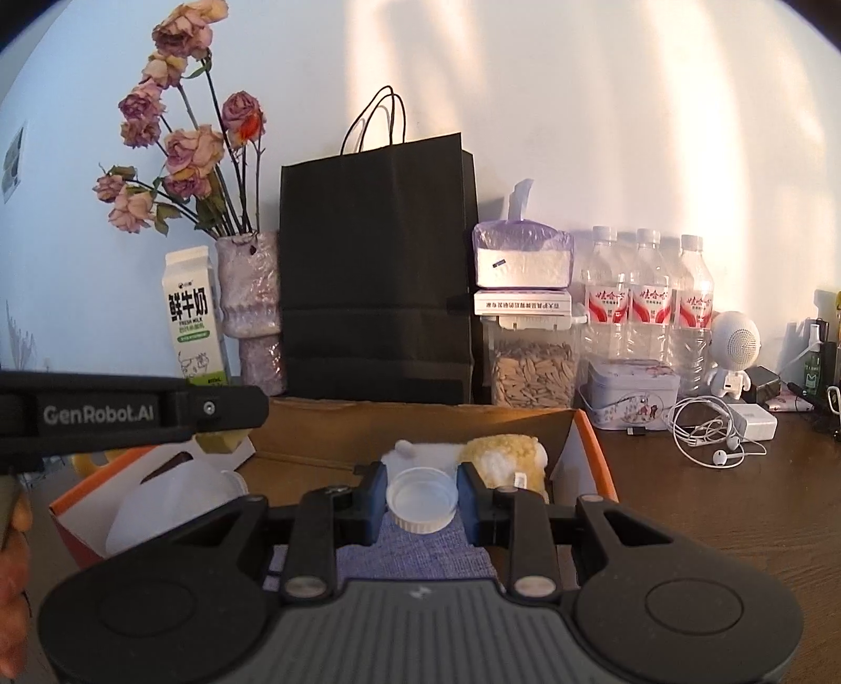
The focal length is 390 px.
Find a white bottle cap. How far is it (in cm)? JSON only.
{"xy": [422, 499], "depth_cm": 12.4}
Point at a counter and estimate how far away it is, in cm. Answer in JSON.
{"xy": [710, 500], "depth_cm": 25.6}
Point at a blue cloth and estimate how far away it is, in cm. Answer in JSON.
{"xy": [410, 553], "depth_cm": 18.9}
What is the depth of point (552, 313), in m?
0.367
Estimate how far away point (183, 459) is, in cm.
28.5
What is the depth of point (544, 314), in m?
0.372
